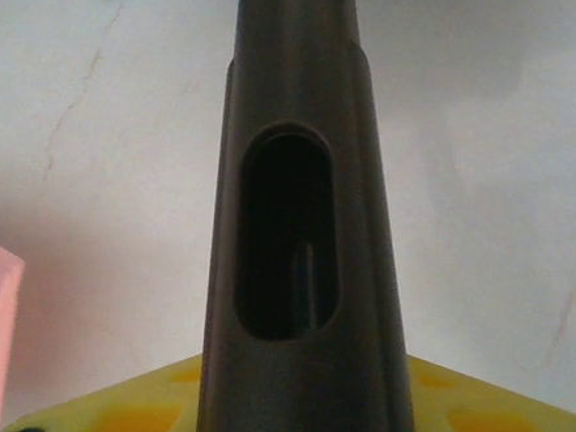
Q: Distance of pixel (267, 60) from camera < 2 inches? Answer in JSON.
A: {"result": false}
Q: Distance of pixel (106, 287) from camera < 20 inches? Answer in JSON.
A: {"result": true}
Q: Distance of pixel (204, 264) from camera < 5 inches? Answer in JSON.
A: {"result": false}
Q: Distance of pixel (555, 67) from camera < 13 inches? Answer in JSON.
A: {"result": true}
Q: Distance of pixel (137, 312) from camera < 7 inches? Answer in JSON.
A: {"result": false}
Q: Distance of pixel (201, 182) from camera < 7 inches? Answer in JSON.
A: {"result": false}
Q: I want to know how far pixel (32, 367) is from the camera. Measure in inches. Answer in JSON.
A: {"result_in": 11.6}
